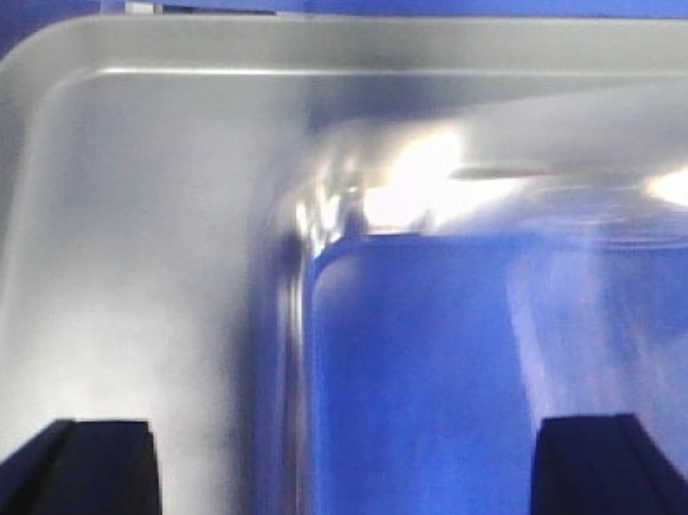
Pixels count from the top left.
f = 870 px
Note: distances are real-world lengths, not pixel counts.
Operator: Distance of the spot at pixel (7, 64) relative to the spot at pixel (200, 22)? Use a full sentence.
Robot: A straight line from the spot at pixel (200, 22) to the spot at pixel (7, 64) would be 5.6cm long.
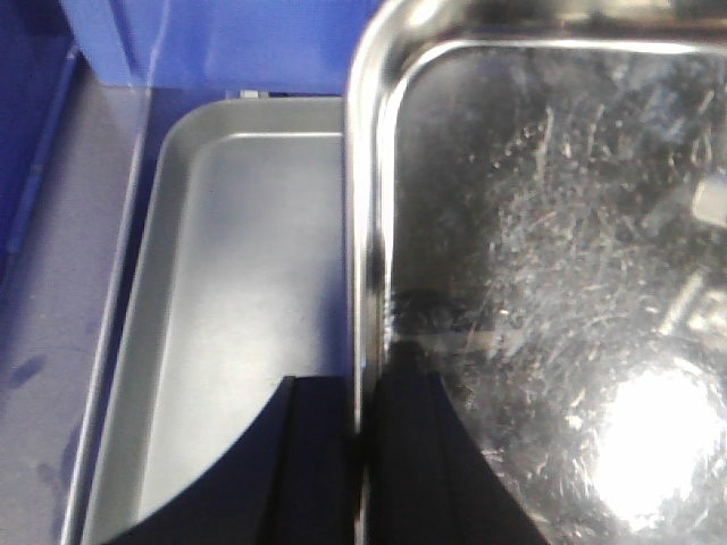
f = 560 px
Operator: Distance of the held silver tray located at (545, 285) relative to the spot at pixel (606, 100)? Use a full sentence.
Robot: A straight line from the spot at pixel (606, 100) to the held silver tray located at (545, 285) would be 5.0cm long.
